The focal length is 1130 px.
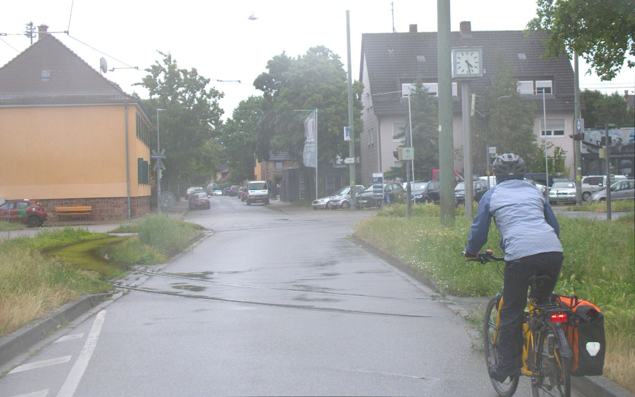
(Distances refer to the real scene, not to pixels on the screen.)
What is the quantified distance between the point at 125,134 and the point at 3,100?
7.00m

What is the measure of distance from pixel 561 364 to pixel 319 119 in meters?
73.9

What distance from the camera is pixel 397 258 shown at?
21.9 metres

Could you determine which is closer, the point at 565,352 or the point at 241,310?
the point at 565,352

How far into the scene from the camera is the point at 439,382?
8.51 metres

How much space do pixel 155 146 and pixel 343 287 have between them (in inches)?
2339

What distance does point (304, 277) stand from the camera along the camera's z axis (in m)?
18.7

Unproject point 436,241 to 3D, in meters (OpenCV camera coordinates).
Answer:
(2.17, 0.83, 20.33)

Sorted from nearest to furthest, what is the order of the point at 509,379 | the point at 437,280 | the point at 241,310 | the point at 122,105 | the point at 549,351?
1. the point at 549,351
2. the point at 509,379
3. the point at 241,310
4. the point at 437,280
5. the point at 122,105

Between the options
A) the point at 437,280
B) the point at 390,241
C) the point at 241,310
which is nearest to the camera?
the point at 241,310

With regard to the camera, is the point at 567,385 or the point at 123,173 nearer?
the point at 567,385

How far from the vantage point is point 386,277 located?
713 inches

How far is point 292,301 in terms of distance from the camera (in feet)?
47.5

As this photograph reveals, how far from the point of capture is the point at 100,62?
219 ft

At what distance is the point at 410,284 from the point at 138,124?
164ft

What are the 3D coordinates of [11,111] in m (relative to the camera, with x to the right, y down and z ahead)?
(-17.24, -4.67, 64.20)

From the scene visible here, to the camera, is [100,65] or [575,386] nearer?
[575,386]

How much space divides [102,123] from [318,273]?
4716cm

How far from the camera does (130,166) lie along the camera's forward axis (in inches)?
2554

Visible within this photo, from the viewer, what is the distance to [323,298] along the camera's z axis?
14875 millimetres

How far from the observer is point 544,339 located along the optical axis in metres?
6.90

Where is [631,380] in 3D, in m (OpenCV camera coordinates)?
(2.11, 1.23, 7.56)

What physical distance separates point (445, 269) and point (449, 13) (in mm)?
8836
